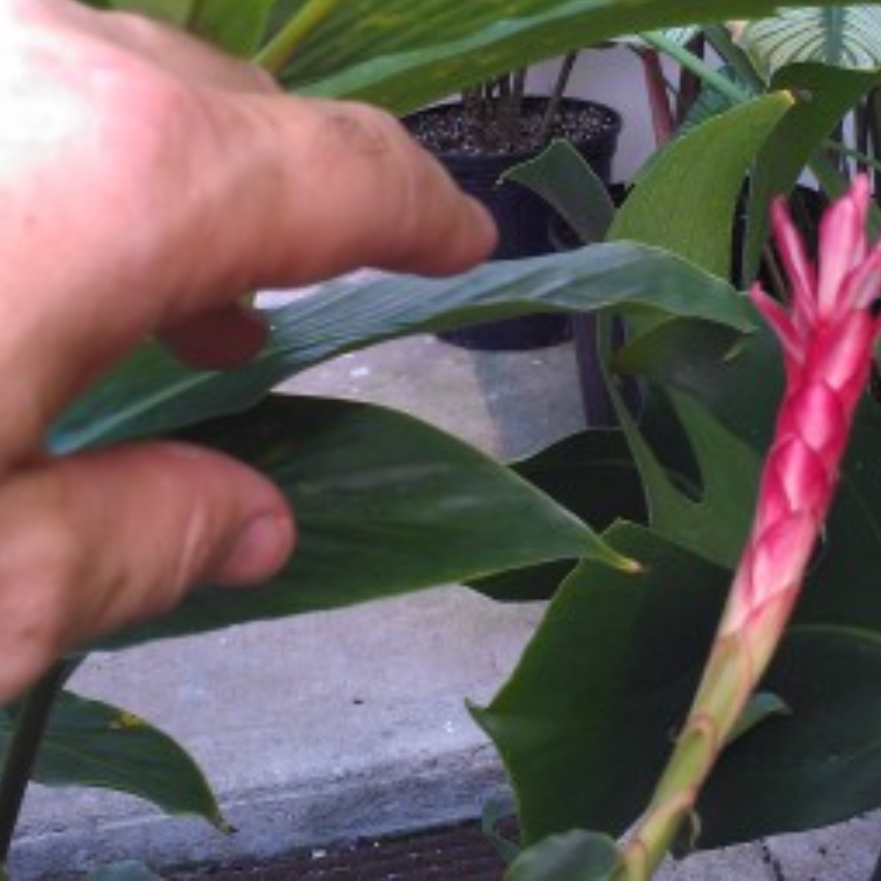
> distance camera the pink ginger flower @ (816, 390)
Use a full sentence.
The distance between the camera and the pink ginger flower @ (816, 390) comes out to 84 centimeters.
